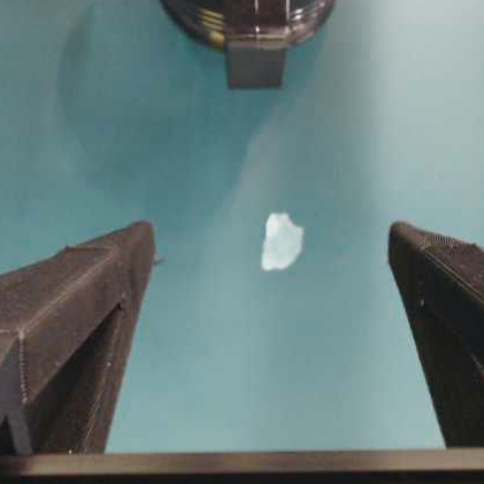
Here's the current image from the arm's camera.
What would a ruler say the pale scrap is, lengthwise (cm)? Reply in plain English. Looks like 1.9 cm.
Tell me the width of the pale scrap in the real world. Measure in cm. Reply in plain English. About 1.2 cm across.
